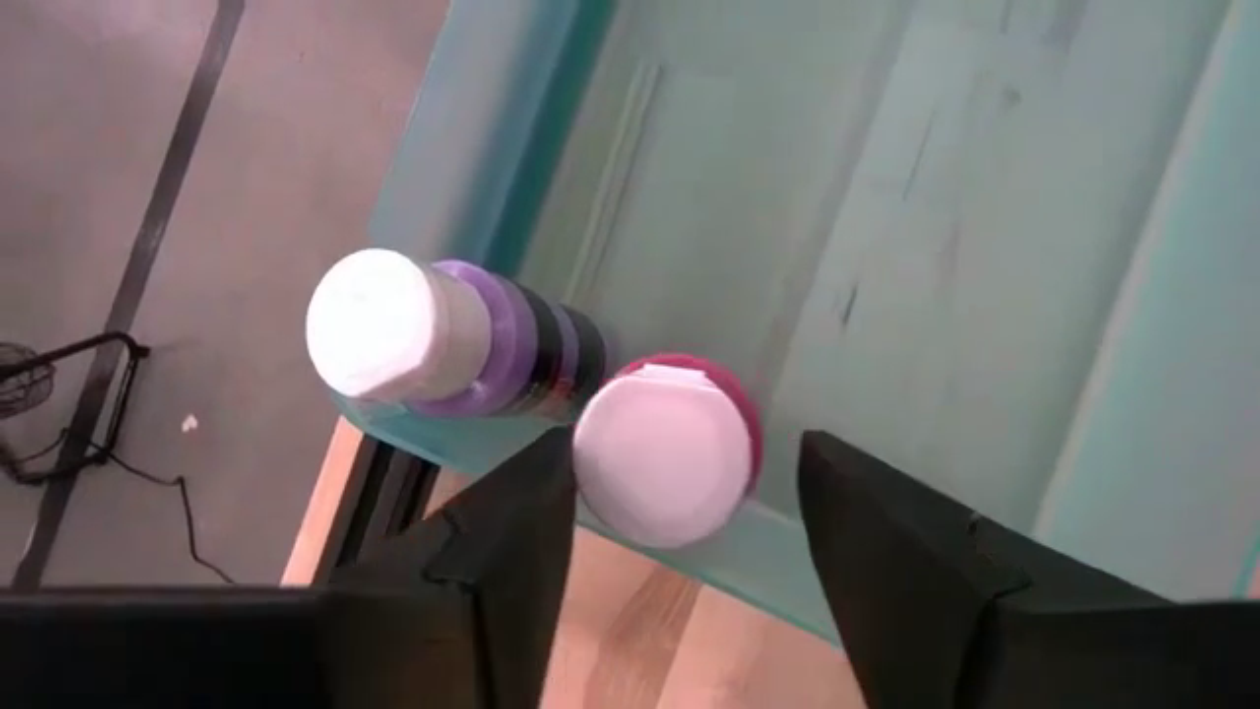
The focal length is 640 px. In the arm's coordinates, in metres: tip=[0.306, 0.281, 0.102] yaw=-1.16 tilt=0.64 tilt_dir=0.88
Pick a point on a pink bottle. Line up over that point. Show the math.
Pink bottle: pixel (668, 448)
Spot straight below the gripper: (693, 471)
Offset right in the picture ≈ 0.002 m
Offset up in the picture ≈ 0.002 m
Picture right, in the arm's axes = (cos(yaw), sin(yaw)) = (cos(-1.16), sin(-1.16)) = (0.399, -0.917)
Picture up, in the arm's axes = (-sin(yaw), cos(yaw)) = (0.917, 0.399)
Move = offset right * picture right + offset up * picture up = 0.002 * (0.399, -0.917) + 0.002 * (0.917, 0.399) = (0.003, -0.001) m
Target = tip + move = (0.306, 0.281) + (0.003, -0.001) = (0.309, 0.280) m
Distance to move = sqrt(0.003^2 + (-0.001)^2) = 0.003 m
Lined up before the move (within 0.02 m)? 0.003 < 0.02, so yes
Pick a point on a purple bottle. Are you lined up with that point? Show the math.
Purple bottle: pixel (424, 343)
Spot straight below the gripper: (693, 471)
Offset right in the picture ≈ -0.040 m
Offset up in the picture ≈ 0.021 m
Picture right, in the arm's axes = (cos(yaw), sin(yaw)) = (cos(-1.16), sin(-1.16)) = (0.399, -0.917)
Picture up, in the arm's axes = (-sin(yaw), cos(yaw)) = (0.917, 0.399)
Move = offset right * picture right + offset up * picture up = -0.040 * (0.399, -0.917) + 0.021 * (0.917, 0.399) = (0.003, 0.045) m
Target = tip + move = (0.306, 0.281) + (0.003, 0.045) = (0.309, 0.326) m
Distance to move = sqrt(0.003^2 + 0.045^2) = 0.045 m
Lined up (within 0.02 m)? 0.045 >= 0.02, so no
